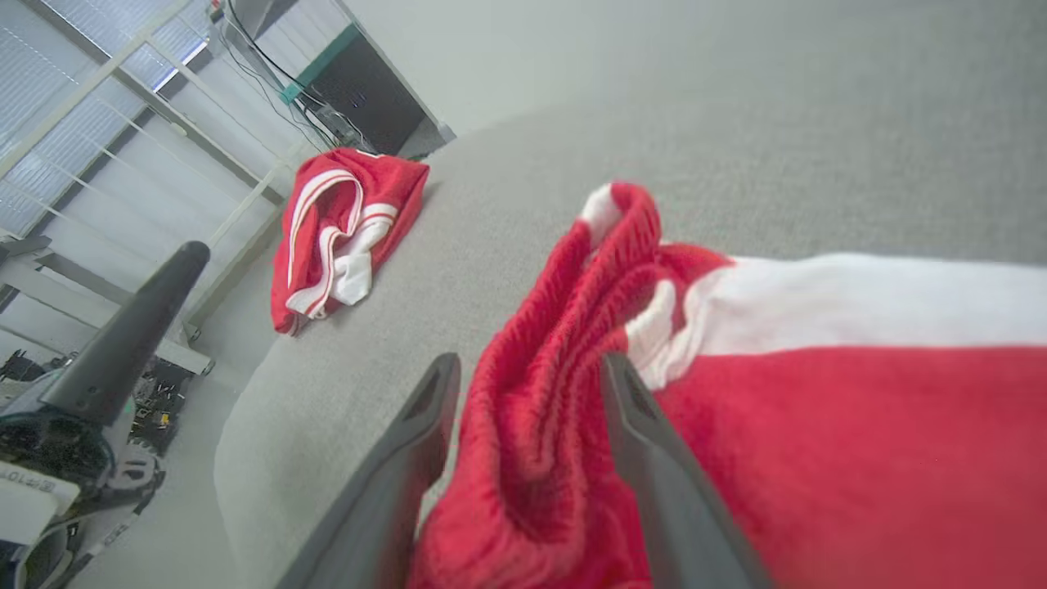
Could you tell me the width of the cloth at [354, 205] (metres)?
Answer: 0.103 metres.
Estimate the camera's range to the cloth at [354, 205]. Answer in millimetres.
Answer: 375 millimetres.
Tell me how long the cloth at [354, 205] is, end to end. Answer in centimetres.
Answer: 15.5 centimetres.
